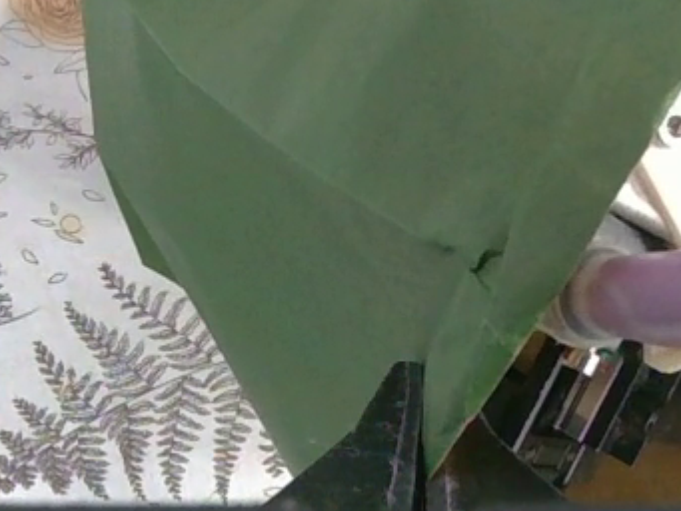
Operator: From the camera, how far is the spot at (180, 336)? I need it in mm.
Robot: 343 millimetres
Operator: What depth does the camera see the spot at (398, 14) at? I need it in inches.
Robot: 5.2 inches
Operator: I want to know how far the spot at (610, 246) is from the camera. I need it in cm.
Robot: 10.2 centimetres
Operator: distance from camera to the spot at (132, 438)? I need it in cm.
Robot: 32.7 centimetres
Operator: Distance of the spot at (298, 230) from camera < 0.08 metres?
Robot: no
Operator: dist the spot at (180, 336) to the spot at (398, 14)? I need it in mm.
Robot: 232 millimetres
